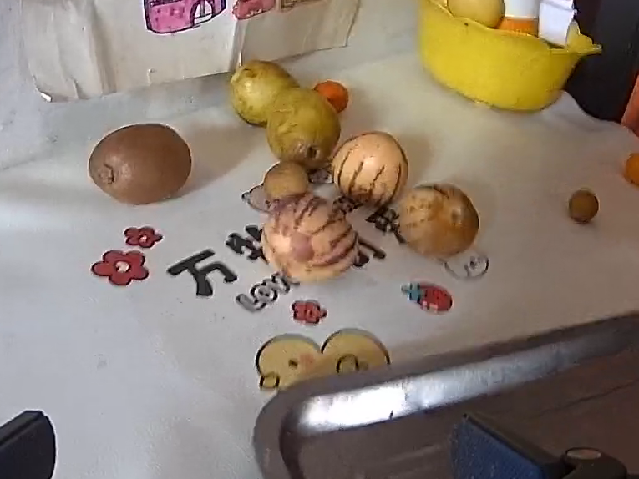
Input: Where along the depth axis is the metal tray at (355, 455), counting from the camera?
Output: Looks like 26.3 cm.
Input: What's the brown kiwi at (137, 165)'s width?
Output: The brown kiwi at (137, 165): about 6.4 cm.
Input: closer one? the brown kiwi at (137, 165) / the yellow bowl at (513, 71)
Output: That's the brown kiwi.
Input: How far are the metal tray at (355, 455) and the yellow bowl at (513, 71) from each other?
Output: Just about 45.1 cm.
